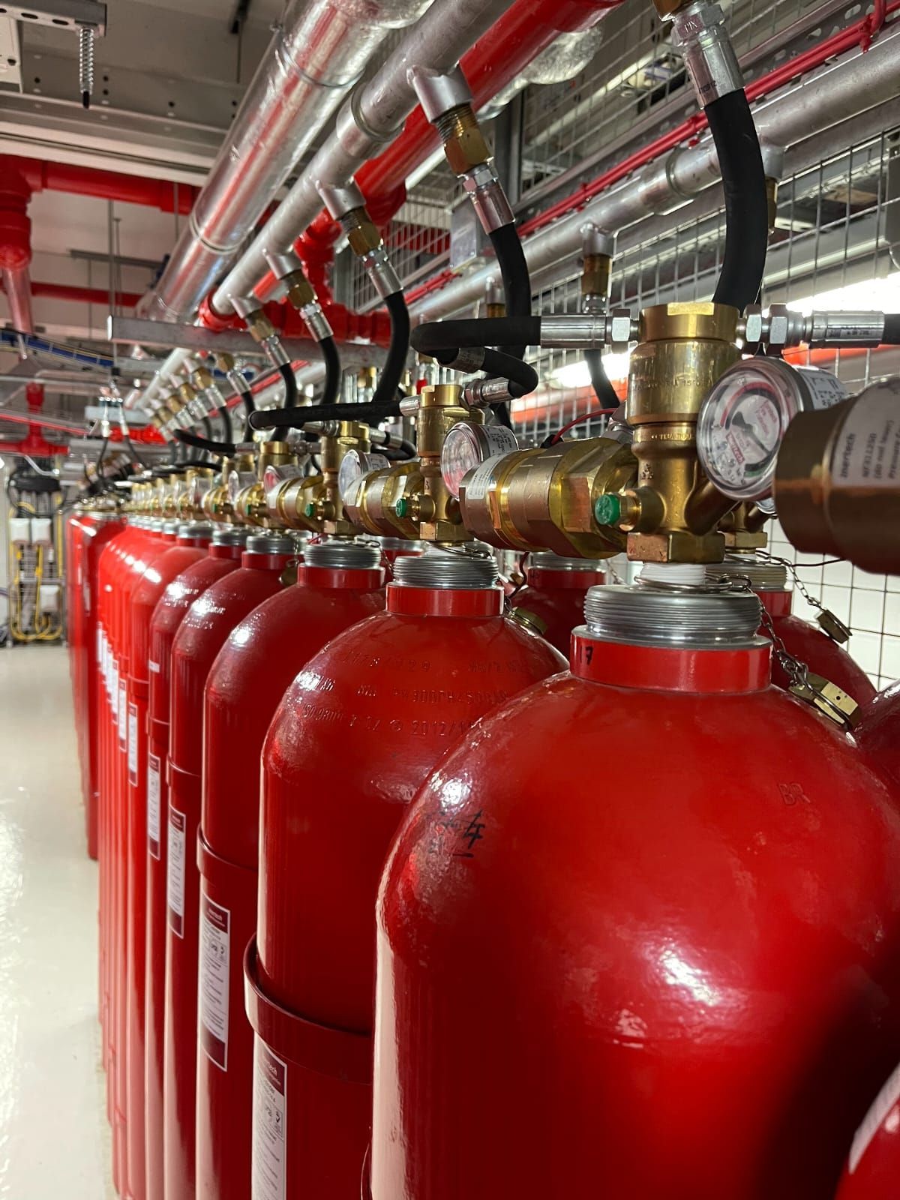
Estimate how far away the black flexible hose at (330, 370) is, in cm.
131.2
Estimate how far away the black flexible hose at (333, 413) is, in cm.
105.2
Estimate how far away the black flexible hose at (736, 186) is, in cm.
51.0
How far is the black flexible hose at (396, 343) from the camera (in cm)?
107.3
